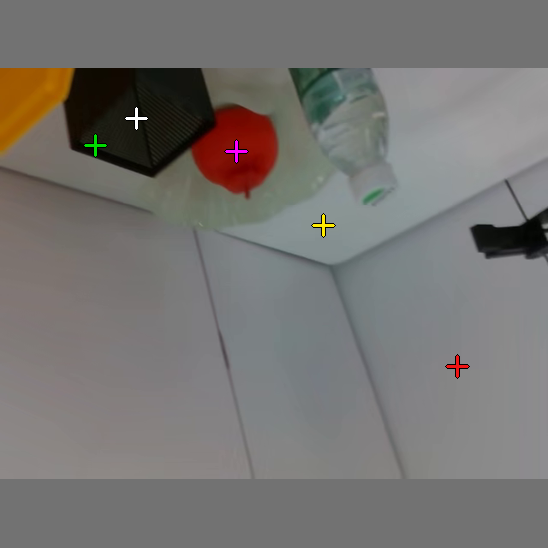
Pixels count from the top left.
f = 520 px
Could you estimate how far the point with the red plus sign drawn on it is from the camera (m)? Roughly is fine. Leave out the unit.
0.85
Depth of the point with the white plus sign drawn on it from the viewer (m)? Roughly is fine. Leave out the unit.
0.41
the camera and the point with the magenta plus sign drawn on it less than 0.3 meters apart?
no
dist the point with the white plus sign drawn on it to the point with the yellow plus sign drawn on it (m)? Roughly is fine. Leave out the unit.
0.46
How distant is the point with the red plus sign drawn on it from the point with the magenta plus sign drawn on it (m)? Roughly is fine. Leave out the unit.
0.56
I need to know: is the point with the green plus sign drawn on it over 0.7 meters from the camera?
no
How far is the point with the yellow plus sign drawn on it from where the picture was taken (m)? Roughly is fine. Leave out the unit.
0.82
